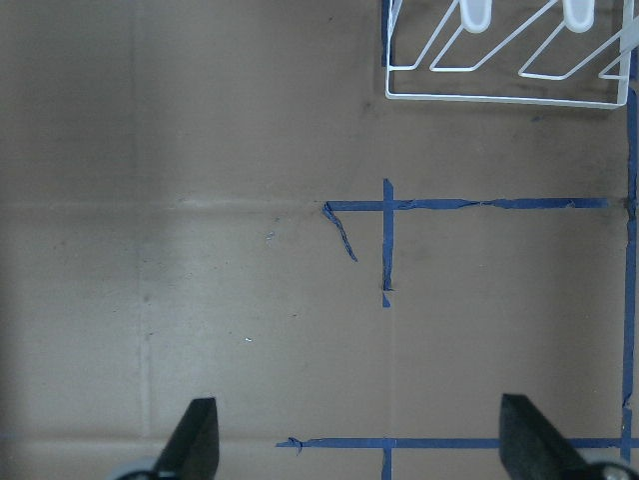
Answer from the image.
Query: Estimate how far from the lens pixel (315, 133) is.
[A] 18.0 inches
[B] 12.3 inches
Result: [A]
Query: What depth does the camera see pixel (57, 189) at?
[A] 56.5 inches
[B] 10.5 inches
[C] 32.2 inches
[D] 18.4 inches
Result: [D]
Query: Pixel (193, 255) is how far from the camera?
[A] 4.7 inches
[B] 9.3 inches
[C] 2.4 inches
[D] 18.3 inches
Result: [D]
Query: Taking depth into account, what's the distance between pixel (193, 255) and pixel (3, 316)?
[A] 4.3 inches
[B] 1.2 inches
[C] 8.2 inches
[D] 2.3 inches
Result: [C]
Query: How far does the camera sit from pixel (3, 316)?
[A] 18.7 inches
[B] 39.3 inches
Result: [A]
